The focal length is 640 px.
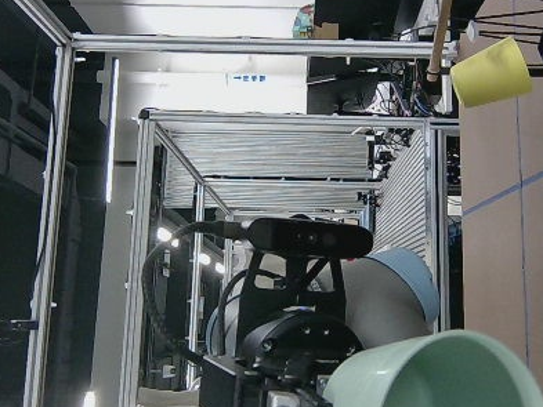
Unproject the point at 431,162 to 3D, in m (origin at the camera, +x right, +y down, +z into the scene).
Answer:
(0.538, -0.139, 2.117)

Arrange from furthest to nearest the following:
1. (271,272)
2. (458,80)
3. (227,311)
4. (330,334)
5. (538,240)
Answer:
(538,240) → (458,80) → (227,311) → (271,272) → (330,334)

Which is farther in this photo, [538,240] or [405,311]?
[538,240]

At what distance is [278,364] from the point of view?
1.171 feet

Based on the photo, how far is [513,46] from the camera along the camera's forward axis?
76.9 centimetres

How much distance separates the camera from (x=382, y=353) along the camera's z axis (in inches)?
10.83

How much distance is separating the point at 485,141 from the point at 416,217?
101.0 centimetres

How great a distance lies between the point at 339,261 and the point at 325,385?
12.2 centimetres

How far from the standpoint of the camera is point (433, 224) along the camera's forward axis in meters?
2.09

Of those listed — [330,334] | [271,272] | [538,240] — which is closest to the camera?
[330,334]

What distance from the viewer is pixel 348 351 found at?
0.39 metres

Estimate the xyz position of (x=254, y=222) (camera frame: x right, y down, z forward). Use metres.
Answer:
(-0.010, 0.012, 0.392)

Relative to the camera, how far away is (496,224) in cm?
116.7

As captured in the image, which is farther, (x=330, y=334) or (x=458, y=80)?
(x=458, y=80)

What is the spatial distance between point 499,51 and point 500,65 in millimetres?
20

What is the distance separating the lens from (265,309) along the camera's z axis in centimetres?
41.4

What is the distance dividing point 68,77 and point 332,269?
122.4 cm

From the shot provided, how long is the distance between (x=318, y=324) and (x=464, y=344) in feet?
0.42

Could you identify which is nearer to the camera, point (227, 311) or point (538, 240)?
point (227, 311)

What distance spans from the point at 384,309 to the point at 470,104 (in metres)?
0.41

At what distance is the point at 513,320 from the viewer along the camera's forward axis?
3.488 ft

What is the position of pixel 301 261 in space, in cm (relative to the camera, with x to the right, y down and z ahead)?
(2.0, 3.7, 41.2)

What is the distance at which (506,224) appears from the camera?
1.11 metres
